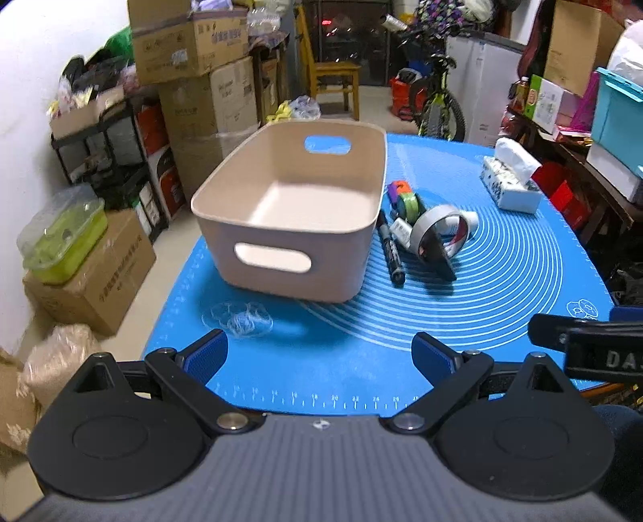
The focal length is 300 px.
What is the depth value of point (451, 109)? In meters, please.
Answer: 1.401 m.
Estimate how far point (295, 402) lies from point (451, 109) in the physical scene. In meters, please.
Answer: 1.680 m.
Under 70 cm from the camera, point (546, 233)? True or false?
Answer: True.
